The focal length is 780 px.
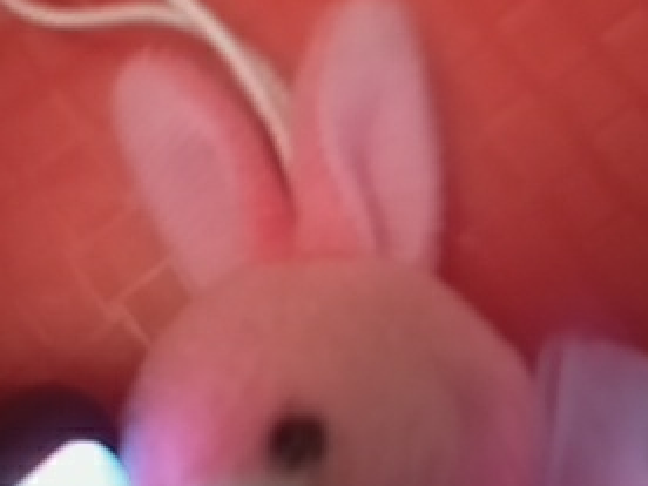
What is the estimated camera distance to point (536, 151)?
3.04 inches

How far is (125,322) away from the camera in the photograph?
8.0cm

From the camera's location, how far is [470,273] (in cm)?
7.6

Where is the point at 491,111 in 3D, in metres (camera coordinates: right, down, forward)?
(0.017, -0.013, 0.078)

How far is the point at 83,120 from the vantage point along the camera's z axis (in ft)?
0.268

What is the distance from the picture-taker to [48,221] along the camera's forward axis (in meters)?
0.082

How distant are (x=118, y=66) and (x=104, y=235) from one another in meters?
0.017

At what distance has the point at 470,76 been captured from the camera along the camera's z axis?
0.257 feet

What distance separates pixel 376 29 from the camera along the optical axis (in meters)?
0.079

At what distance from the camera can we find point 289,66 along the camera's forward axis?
79 millimetres

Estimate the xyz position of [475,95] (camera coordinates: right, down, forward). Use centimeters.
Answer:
(1.5, -1.5, 7.8)

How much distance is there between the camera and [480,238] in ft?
0.252

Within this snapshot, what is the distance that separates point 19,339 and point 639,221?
0.063 meters

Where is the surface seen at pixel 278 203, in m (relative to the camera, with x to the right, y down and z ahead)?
(-0.004, -0.004, 0.075)
